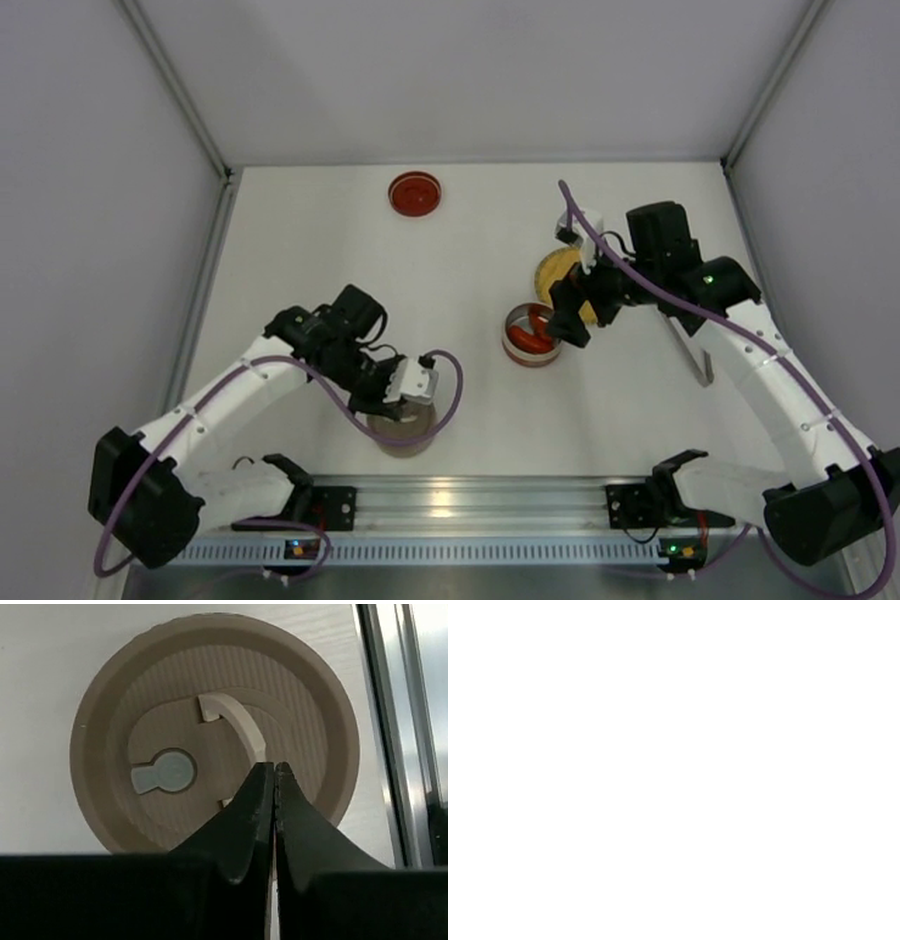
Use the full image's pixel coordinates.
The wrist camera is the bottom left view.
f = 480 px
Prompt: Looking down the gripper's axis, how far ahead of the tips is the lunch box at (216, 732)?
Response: Along where the gripper points, the separation between its tips and the lunch box at (216, 732) is 3.3cm.

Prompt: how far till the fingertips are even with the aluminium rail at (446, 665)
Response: Ignoring sideways offset, the aluminium rail at (446, 665) is ahead of the fingertips along the gripper's axis by 10.5cm.

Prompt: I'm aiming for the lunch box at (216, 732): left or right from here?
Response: For alignment with the lunch box at (216, 732), the direction of travel is left.

